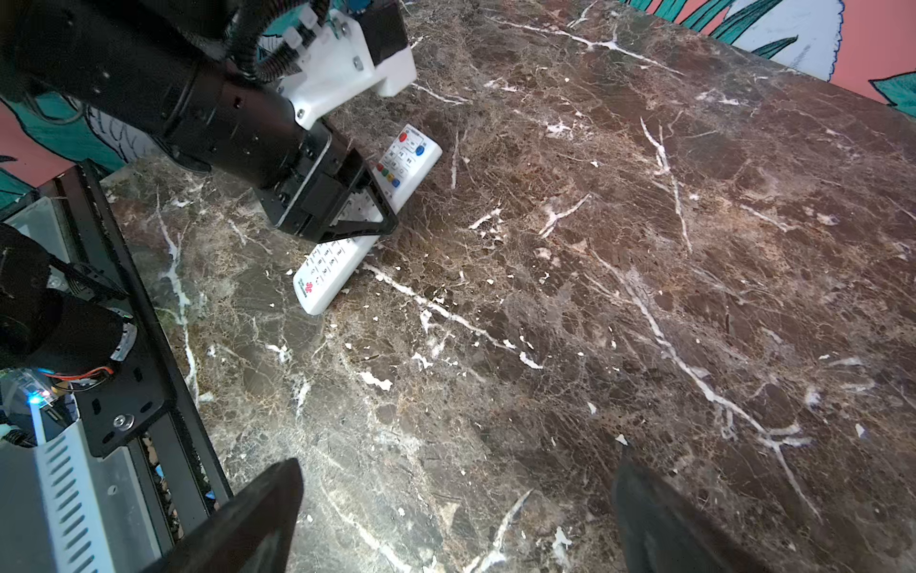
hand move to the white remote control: 3.2 centimeters left / 6.4 centimeters up / 23.4 centimeters forward
